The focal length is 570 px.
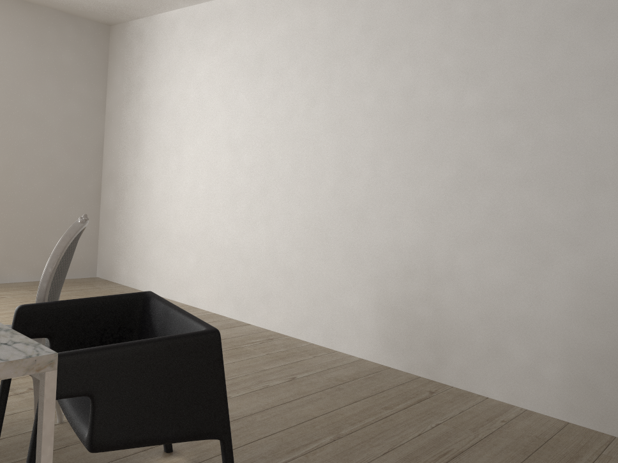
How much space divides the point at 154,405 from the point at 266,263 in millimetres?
2533

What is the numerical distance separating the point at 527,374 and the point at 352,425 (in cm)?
96

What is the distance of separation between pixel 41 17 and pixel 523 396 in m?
4.70

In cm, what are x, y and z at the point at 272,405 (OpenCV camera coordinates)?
(-17, 79, 256)

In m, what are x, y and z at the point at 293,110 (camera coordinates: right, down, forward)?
(-0.10, -0.81, 3.77)

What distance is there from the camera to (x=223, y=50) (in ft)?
13.9

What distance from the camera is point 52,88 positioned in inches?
194

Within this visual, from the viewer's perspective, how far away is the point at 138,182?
4.96 meters

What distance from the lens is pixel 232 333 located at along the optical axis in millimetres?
3758

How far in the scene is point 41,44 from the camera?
482cm

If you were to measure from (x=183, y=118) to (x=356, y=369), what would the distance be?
251cm

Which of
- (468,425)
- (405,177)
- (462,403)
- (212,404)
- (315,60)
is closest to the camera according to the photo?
(212,404)

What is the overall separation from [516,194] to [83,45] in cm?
411

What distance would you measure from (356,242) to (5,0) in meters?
3.56

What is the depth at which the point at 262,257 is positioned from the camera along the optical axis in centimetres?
396

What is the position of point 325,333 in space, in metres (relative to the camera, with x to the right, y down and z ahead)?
(0.11, 0.65, 3.59)

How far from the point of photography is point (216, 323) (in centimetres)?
398

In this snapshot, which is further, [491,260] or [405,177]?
[405,177]

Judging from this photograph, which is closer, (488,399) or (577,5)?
(577,5)

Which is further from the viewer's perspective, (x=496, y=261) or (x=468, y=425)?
(x=496, y=261)

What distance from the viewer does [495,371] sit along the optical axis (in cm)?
288

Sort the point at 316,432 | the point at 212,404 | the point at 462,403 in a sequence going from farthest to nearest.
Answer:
1. the point at 462,403
2. the point at 316,432
3. the point at 212,404

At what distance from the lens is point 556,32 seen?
2683 millimetres
